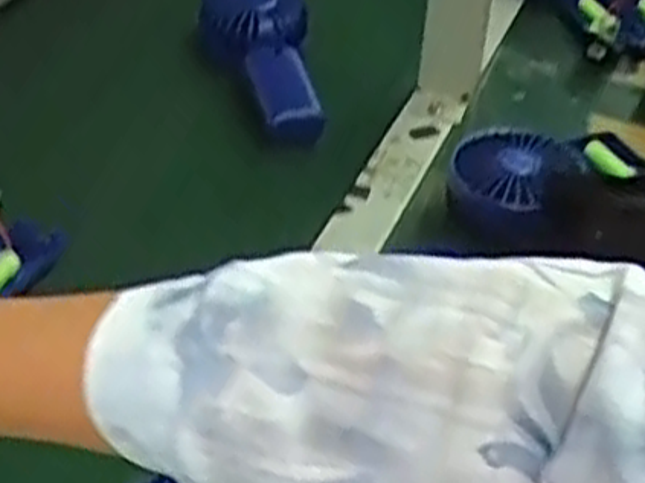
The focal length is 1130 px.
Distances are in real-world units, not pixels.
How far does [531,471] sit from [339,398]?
0.188 feet

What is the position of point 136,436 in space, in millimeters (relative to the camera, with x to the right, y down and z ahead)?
(-57, 60, 350)

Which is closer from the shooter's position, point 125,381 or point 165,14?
point 125,381

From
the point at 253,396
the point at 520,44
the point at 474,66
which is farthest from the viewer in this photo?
the point at 520,44

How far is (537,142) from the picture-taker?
670 millimetres

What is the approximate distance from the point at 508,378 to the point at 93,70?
2.066ft

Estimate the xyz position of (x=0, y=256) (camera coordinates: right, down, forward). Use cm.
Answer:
(-18.4, 0.9, 65.4)

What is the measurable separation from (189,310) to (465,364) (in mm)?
85

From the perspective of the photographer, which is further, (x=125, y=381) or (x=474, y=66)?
(x=474, y=66)

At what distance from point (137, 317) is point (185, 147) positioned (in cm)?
48.8

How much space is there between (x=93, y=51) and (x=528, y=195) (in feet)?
1.278

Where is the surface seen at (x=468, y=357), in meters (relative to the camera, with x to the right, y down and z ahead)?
(0.040, 0.032, 0.309)

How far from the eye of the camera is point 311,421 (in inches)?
12.81

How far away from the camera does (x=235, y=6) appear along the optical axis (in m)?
0.792

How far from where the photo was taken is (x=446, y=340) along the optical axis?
12.29 inches

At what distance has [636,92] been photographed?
30.11 inches

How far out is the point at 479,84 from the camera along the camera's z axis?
29.42 inches

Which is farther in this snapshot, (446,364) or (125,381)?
(125,381)

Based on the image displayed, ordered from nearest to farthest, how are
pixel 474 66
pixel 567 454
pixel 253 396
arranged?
pixel 567 454
pixel 253 396
pixel 474 66

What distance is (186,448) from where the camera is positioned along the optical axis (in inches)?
13.23

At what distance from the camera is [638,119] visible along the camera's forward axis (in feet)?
2.599

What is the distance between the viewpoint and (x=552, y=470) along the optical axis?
29.6cm

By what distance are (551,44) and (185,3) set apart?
0.267 meters
